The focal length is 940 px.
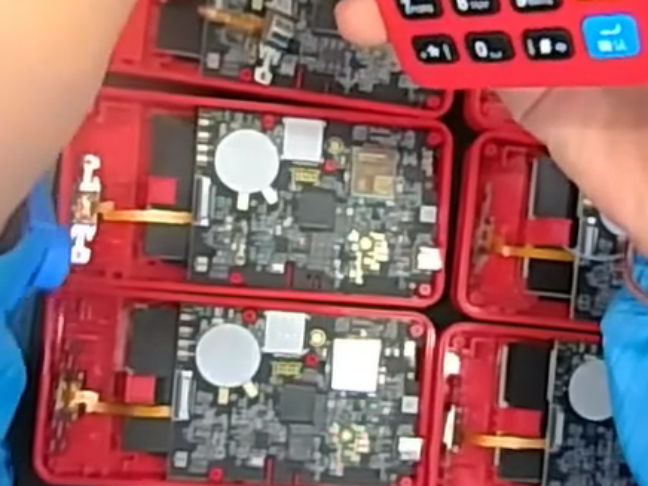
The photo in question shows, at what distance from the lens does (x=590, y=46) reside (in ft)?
0.594

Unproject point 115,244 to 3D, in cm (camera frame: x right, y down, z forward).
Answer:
(-6.6, 0.1, 30.1)

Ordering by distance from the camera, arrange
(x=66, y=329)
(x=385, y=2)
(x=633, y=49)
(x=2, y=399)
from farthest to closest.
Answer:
(x=66, y=329) → (x=2, y=399) → (x=385, y=2) → (x=633, y=49)

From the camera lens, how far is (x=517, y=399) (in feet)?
1.016

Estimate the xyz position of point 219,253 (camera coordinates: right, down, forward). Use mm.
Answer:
(-33, 4, 300)

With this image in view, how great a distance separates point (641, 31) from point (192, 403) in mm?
182

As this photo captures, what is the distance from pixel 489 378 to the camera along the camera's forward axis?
12.21 inches

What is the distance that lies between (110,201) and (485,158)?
120mm

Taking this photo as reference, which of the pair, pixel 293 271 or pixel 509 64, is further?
pixel 293 271

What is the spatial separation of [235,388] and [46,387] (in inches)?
2.26

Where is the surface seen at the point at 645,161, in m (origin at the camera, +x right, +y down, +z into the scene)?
(0.075, -0.019, 0.219)

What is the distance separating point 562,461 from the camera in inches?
12.02

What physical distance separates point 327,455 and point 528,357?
7.5 cm

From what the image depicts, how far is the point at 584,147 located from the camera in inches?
8.93

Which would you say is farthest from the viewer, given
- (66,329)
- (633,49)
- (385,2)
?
(66,329)

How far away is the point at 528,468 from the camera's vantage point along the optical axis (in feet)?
1.015

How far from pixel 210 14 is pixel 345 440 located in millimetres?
143

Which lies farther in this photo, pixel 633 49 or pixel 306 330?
pixel 306 330

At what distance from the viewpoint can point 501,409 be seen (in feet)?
1.007

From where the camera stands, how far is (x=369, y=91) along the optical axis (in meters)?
0.312

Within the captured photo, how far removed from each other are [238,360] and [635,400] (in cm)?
12.3

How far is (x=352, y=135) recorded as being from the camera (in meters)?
0.310
